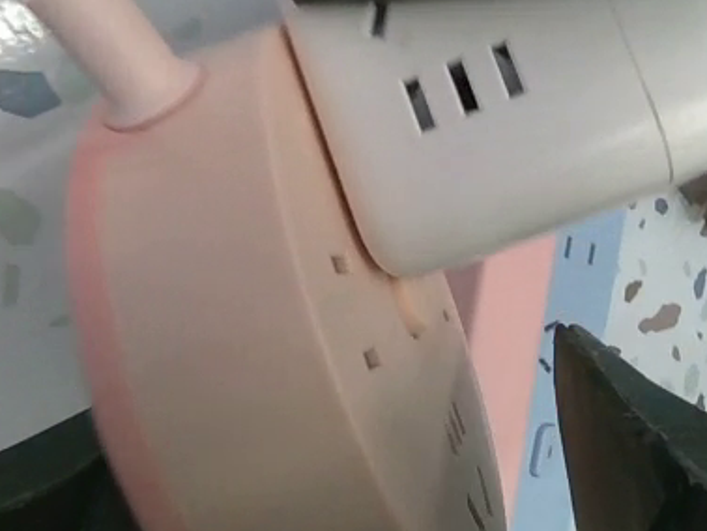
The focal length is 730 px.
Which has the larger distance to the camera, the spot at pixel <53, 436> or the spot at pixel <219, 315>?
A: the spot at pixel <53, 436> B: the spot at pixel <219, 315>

A

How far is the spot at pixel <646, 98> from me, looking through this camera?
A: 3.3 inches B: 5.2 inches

A

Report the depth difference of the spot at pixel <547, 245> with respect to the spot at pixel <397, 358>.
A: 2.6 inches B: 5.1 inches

B

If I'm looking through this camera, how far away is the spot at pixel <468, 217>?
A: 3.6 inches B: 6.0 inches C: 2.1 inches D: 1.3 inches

A

